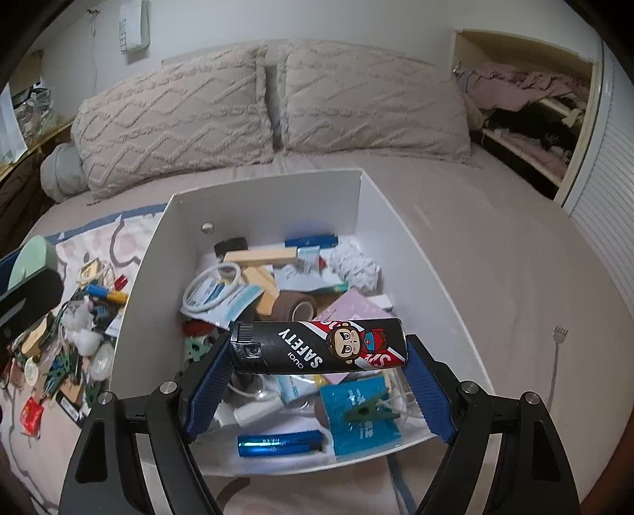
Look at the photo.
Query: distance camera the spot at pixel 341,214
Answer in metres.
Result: 0.348 m.
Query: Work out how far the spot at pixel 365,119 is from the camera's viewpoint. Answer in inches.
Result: 23.4 in.
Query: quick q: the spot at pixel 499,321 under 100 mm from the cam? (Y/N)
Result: N.
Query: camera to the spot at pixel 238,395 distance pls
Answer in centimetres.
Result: 18.9 cm.
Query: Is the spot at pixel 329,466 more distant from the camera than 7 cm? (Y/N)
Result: Y.
